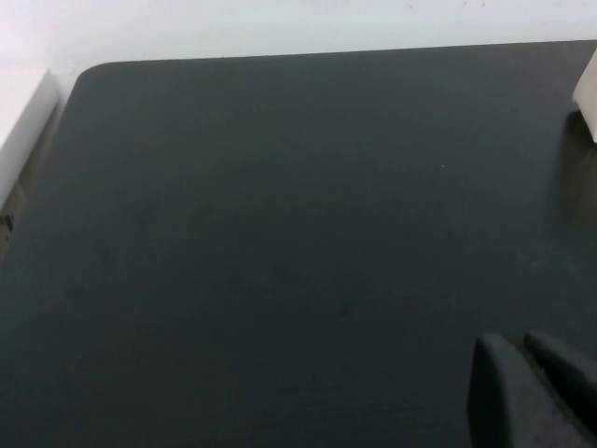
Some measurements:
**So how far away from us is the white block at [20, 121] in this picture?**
0.496 meters.

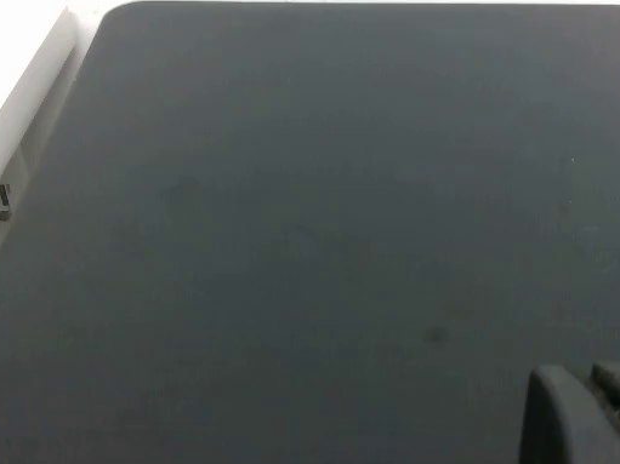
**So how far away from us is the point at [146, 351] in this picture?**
0.310 meters.

